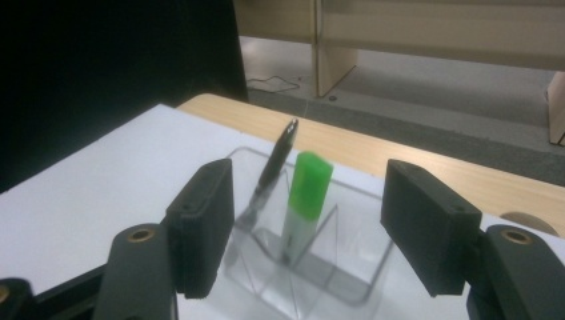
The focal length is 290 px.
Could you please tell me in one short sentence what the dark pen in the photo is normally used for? It is normally used for writing.
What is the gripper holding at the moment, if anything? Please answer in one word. Nothing
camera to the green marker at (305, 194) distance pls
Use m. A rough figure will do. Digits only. 0.18
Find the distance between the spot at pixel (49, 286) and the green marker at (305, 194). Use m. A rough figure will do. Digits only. 0.26
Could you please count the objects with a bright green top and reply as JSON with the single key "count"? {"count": 1}
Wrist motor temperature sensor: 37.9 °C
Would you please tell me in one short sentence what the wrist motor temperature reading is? The wrist motor temperature reading is 37.9 °C.
